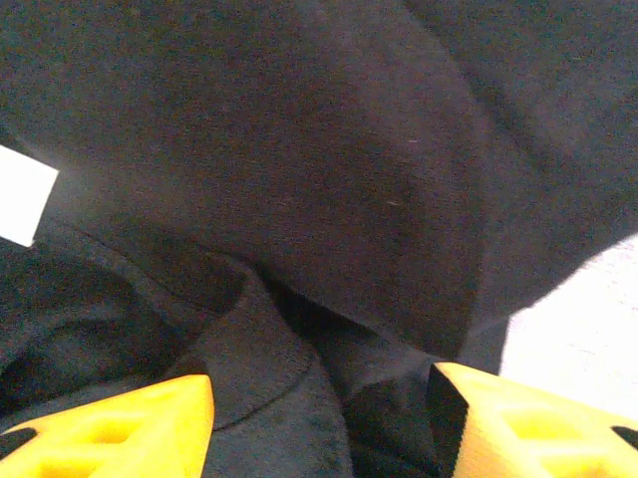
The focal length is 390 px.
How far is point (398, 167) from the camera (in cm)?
13.4
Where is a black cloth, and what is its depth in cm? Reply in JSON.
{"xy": [409, 164], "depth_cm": 13.4}
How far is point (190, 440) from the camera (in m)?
0.082
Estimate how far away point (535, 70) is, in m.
0.146
